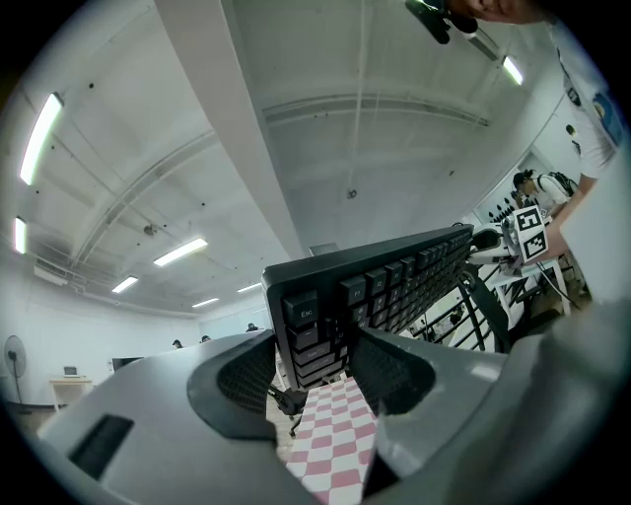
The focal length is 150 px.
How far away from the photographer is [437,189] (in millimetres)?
3665

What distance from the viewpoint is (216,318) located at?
547.2 cm

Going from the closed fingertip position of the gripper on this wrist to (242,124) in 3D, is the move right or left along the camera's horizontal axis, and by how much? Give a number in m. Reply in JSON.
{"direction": "left", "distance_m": 0.373}

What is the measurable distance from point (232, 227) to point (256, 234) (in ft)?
2.266

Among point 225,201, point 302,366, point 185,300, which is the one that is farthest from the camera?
point 185,300

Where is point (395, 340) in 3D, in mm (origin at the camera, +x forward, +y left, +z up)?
(63, -40, -43)

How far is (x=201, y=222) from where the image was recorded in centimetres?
272.6

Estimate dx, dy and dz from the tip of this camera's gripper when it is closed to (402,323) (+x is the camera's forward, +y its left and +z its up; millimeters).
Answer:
(8, -72, -9)

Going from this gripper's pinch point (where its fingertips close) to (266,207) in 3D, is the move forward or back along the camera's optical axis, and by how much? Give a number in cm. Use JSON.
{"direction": "forward", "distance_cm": 107.2}

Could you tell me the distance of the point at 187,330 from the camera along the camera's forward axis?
15.300ft

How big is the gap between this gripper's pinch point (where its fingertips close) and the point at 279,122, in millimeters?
2325

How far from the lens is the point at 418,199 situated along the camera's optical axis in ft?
12.605

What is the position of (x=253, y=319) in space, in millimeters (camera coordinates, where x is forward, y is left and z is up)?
(5456, 2425, -2594)

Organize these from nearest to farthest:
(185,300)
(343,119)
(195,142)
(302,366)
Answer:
(302,366) < (195,142) < (343,119) < (185,300)

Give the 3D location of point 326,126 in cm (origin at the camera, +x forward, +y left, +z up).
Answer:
(187.6, -18.3, 194.5)

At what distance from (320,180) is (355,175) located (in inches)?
29.31

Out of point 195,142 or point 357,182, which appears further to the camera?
point 357,182

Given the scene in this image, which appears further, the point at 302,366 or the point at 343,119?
the point at 343,119

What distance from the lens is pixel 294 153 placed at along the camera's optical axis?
2134mm

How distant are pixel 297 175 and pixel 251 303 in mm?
5279

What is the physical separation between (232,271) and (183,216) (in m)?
2.892

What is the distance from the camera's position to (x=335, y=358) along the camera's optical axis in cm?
9.4

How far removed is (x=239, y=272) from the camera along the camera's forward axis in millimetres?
5115

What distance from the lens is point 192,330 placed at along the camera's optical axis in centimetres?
488.6

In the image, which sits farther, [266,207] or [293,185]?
[293,185]

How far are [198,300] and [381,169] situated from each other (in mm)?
8080

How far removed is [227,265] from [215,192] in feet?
9.309
